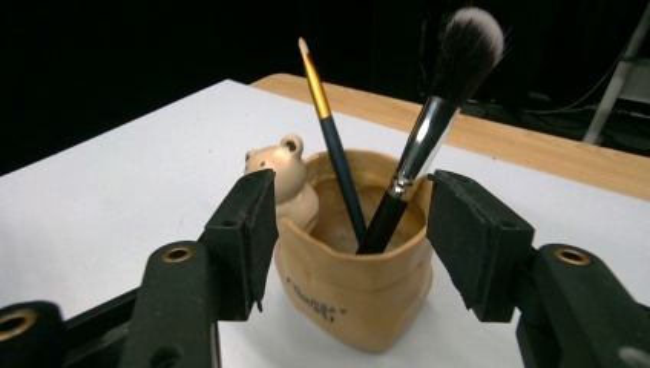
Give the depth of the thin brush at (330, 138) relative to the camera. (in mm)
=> 166
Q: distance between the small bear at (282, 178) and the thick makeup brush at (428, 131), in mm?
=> 62
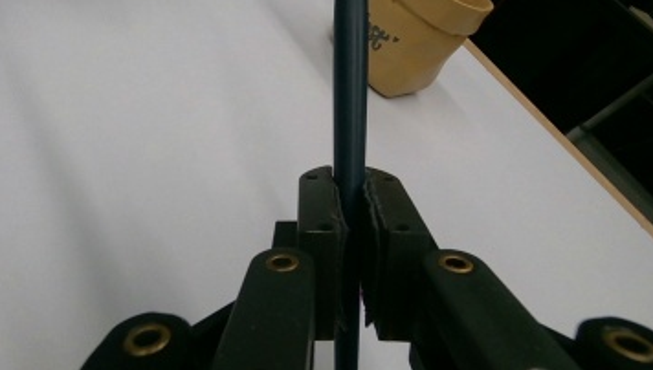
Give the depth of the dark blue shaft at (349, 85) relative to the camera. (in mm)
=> 89
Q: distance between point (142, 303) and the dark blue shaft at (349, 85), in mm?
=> 97
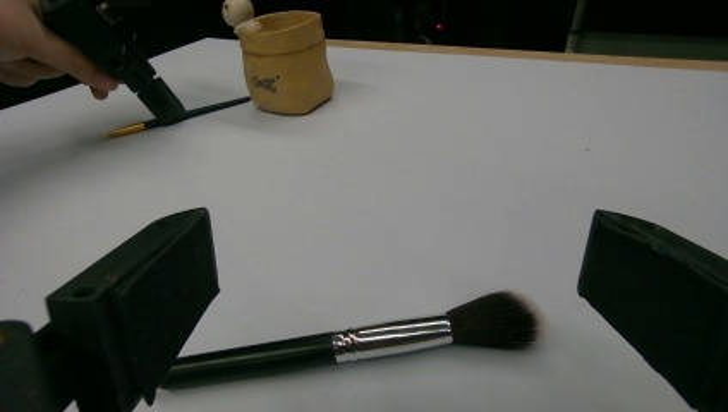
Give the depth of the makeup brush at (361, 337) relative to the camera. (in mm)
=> 145
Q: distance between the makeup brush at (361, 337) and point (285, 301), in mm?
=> 51
